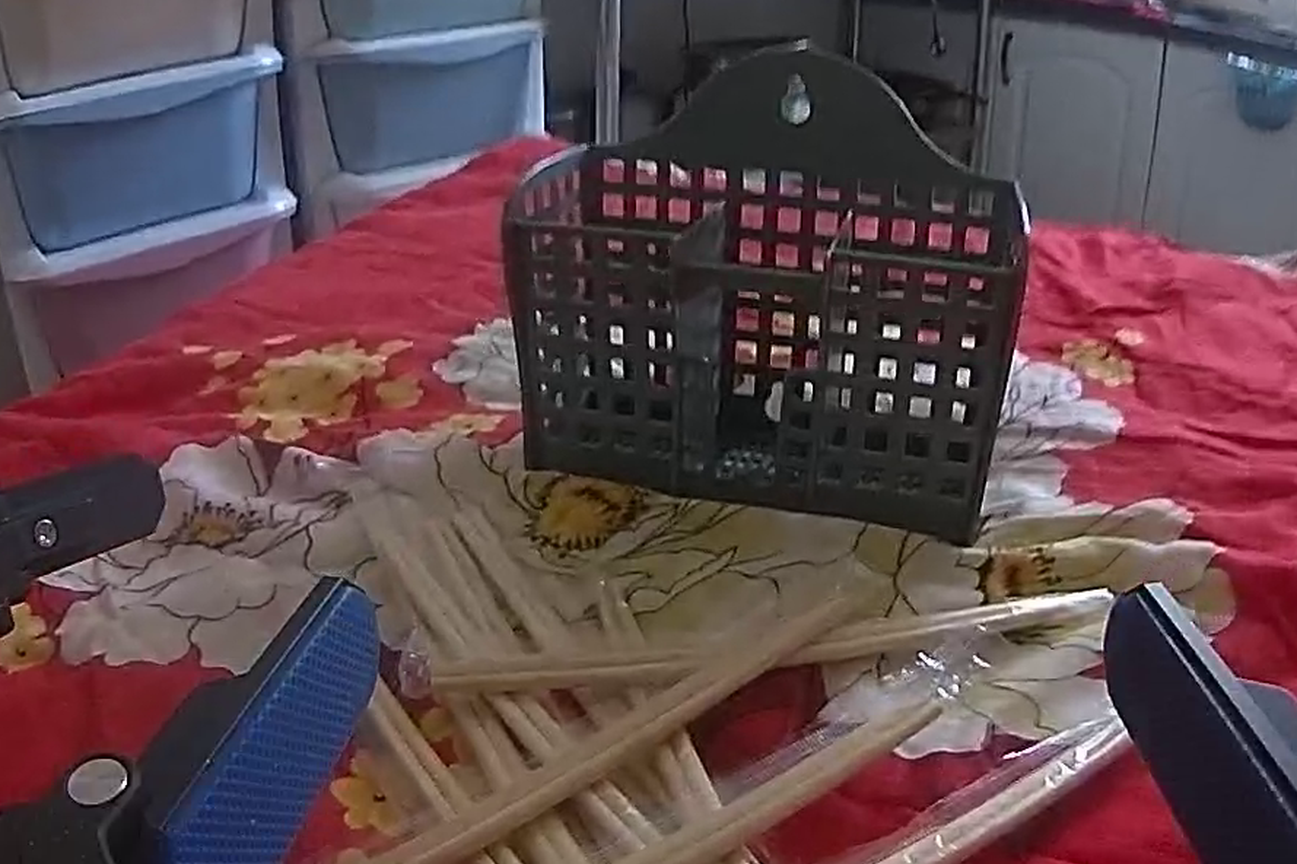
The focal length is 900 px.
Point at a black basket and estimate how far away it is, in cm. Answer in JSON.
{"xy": [827, 283], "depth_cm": 28.4}
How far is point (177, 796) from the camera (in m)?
0.062
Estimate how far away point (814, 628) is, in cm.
25.5
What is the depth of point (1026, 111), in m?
2.003
